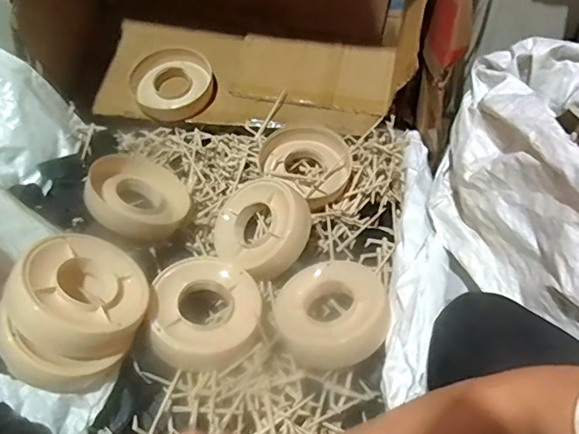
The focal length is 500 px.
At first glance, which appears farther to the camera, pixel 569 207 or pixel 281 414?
pixel 281 414

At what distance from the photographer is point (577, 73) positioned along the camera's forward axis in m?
0.66

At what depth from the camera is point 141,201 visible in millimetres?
804

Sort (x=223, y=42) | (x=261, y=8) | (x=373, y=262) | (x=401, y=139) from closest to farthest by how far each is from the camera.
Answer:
(x=373, y=262)
(x=401, y=139)
(x=223, y=42)
(x=261, y=8)

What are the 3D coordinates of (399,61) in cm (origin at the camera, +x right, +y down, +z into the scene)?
(20.0, -28.2, 90.4)

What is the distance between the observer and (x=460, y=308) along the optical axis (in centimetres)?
52.0

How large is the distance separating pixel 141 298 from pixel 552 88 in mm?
606

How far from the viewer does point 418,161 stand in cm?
85.3

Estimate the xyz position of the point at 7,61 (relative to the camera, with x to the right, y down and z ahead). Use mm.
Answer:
(-474, -263, 839)

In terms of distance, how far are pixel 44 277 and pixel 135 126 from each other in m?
0.48

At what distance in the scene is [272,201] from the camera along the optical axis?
774 millimetres

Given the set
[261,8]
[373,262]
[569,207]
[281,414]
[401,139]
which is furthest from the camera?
[261,8]

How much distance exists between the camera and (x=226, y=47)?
995 mm

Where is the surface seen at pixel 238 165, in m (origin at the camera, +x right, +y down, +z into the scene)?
(-0.094, -0.094, 0.912)

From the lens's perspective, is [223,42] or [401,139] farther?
[223,42]

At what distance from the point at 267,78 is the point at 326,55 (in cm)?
12.5

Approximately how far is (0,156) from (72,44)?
27.5cm

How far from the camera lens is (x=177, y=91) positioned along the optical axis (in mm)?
957

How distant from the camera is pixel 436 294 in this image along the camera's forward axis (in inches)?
26.00

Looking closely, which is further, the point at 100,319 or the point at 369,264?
the point at 369,264

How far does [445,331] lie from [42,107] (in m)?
0.75

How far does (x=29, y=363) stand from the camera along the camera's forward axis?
55.1 centimetres

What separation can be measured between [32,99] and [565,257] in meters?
0.84
